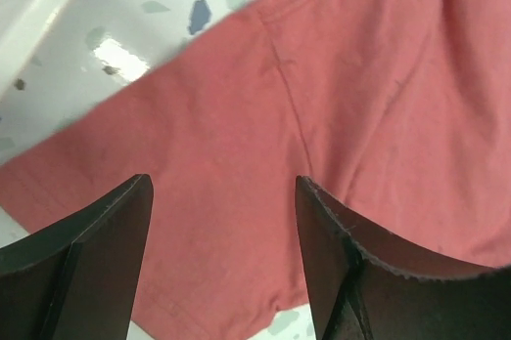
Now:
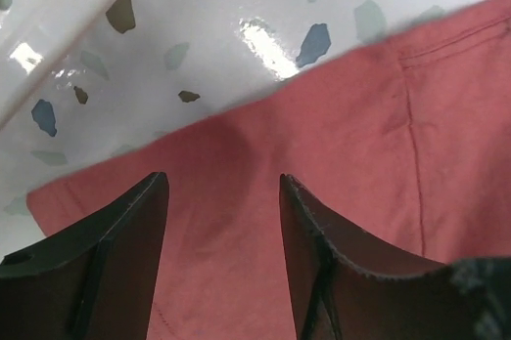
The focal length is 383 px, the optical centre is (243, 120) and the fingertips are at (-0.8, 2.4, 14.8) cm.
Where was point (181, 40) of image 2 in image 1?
[97, 25]
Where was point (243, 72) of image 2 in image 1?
[152, 44]
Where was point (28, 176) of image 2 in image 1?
out of view
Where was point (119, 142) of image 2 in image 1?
[59, 117]
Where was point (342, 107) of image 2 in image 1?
[229, 60]
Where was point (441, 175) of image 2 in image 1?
[306, 97]
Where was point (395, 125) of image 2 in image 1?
[268, 67]
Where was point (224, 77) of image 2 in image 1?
[138, 50]
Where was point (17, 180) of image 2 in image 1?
out of view
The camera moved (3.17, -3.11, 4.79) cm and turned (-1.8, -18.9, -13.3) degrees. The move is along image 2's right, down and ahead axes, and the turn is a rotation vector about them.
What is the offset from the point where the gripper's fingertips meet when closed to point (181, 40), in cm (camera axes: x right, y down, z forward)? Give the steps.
Match in image 1: (97, 25)
Lens distortion: small
Corrected for the turn = (97, 25) rotated by (1.8, 18.9, 13.3) degrees = (253, 2)
Shift in x = 253 − 181 = 72 px
Pixels from centre = 253 − 243 = 10 px
Depth = (focal length × move right − pixels from centre × move ahead) / shift = (383 × 3.17 − 10 × 4.79) / 72 = (1214.11 − 47.9) / 72 = 1166.21 / 72 = 16.2 cm
Right of the camera = (x − centre x) × depth / focal length = (181 − 243) × 16.2 / 383 = -2.6 cm
Down from the camera = (y − centre y) × depth / focal length = (40 − 120) × 16.2 / 383 = -3.4 cm
From the fingertips = (right, down, depth) − fingertips = (-2.6, -3.4, 16.2) − (-0.8, 2.4, 14.8) = (-1.8, -5.8, 1.4) cm
Between the fingers? no
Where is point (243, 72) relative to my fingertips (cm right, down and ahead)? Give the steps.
Match in image 1: (152, 44)
Lens distortion: small
Corrected for the turn = (152, 44) rotated by (1.8, 18.9, 13.3) degrees = (300, 29)
Shift in x = 300 − 243 = 57 px
Pixels from centre = 300 − 243 = 57 px
Depth = (focal length × move right − pixels from centre × move ahead) / shift = (383 × 3.17 − 57 × 4.79) / 57 = (1214.11 − 273.03) / 57 = 941.08 / 57 = 16.5 cm
Right of the camera = (x − centre x) × depth / focal length = (243 − 243) × 16.5 / 383 = 0.0 cm
Down from the camera = (y − centre y) × depth / focal length = (72 − 120) × 16.5 / 383 = -2.1 cm
From the fingertips = (right, down, depth) − fingertips = (0.0, -2.1, 16.5) − (-0.8, 2.4, 14.8) = (0.8, -4.5, 1.7) cm
Between the fingers? no
